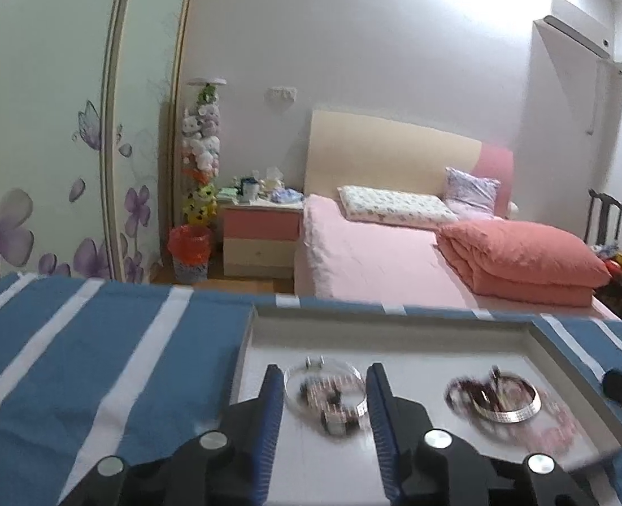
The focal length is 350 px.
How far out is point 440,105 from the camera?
6.761 feet

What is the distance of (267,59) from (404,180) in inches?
46.07

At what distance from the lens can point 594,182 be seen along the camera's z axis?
2.271m

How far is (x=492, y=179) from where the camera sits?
2.157 metres

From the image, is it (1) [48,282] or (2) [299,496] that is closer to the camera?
(2) [299,496]

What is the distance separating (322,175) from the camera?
2.124 m

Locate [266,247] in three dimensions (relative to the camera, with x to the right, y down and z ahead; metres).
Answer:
(-0.254, -0.034, 1.978)

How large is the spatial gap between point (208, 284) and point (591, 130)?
3.228 metres

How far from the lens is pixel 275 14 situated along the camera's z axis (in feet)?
5.936

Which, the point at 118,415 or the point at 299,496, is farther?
the point at 118,415

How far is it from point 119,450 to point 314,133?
2.062 meters

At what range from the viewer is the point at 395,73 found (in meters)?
1.985

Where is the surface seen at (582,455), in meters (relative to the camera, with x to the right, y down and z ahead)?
(0.231, 0.165, 0.187)

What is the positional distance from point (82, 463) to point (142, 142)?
175.1 cm

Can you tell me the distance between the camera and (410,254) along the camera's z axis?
146.0 centimetres

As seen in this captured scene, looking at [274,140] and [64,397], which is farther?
[274,140]

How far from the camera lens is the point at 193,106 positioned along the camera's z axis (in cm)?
187.8

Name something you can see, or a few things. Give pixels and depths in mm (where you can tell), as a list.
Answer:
- pink bed (383, 255): 1411 mm
- shiny silver bangle (507, 407)
- white tray (418, 376): 290 mm
- folded pink quilt (523, 260): 1098 mm
